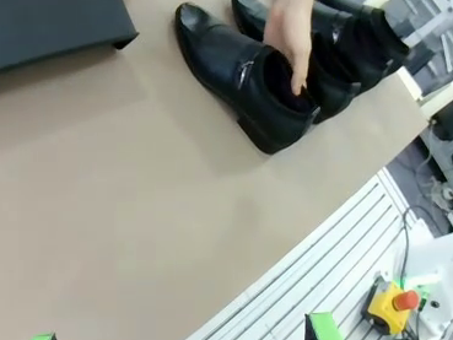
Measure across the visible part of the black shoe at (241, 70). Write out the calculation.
Physical size ≈ 10.1 cm
Endpoints: (215, 93), (269, 46)
Size in the image = sqrt((269 - 215)^2 + (93 - 46)^2) = 72 px
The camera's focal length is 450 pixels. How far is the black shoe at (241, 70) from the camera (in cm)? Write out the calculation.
Depth = focal length * physical size / size in the image = 450 * 10.1 / 72 = 63.1 cm
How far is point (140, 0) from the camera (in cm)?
64.3
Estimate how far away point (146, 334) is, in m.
0.482
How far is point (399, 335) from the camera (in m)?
0.834
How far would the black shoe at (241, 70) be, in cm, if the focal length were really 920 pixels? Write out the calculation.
Depth = focal length * physical size / size in the image = 920 * 10.1 / 72 = 129.1 cm
